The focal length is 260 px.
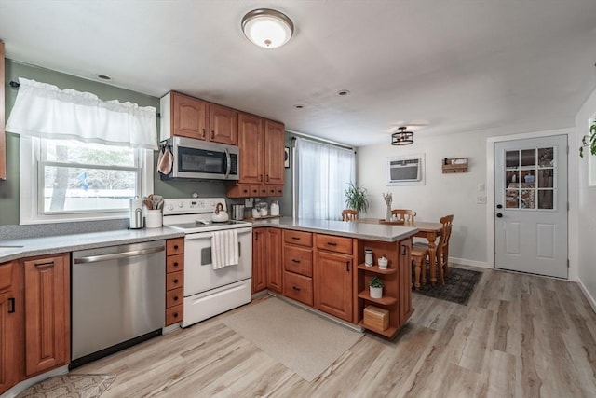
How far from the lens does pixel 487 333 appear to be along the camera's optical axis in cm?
230

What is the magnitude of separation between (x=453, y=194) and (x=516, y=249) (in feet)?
3.98

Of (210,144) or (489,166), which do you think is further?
(489,166)

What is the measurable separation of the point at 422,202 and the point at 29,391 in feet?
17.5

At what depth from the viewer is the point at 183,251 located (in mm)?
2398

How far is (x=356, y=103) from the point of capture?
3057mm

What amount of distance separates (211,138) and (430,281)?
11.1ft

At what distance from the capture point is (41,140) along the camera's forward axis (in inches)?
86.1

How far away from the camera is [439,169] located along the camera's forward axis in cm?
470

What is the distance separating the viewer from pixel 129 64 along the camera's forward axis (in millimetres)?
2137

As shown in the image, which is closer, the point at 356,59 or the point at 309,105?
the point at 356,59

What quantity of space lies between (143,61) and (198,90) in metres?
0.61

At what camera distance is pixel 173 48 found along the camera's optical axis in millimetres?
1910

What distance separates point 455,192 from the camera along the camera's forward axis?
452 centimetres

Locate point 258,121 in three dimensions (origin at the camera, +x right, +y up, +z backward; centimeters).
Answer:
(-53, 104, -347)

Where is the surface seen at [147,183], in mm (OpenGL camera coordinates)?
(-1606, 169, -2756)

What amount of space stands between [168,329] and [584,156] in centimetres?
484

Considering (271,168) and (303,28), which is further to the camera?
(271,168)

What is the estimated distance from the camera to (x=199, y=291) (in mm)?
2506

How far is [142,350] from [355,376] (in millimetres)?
1674

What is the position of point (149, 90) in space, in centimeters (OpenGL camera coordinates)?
(-153, 111, -266)

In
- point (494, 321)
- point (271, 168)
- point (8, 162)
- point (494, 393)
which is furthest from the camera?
point (271, 168)

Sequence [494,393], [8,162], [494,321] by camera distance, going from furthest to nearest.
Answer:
1. [494,321]
2. [8,162]
3. [494,393]
